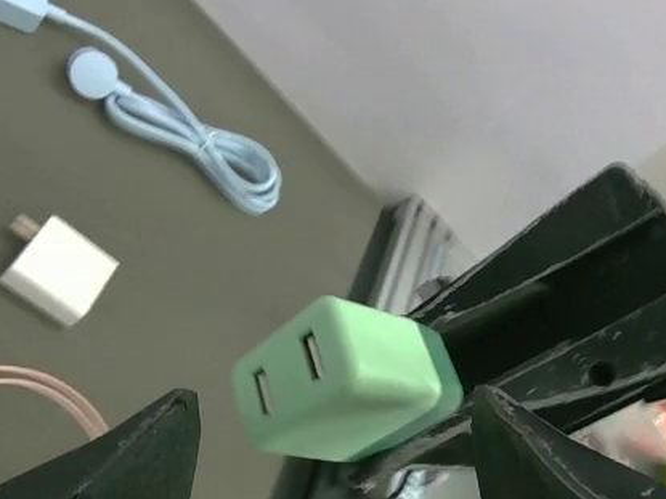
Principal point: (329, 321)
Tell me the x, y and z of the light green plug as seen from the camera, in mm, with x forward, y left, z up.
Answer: [138, -5, -12]
